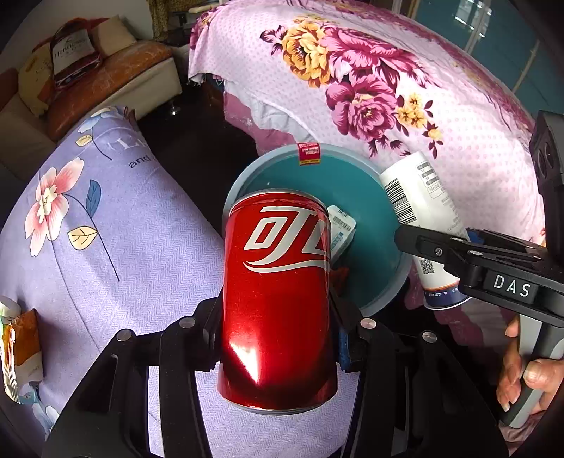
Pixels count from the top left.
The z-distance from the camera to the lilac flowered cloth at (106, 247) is 16.4 cm.
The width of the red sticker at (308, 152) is 3.1 cm.
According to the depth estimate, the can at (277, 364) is 7.0 cm from the camera.
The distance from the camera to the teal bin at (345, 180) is 31.8 cm.
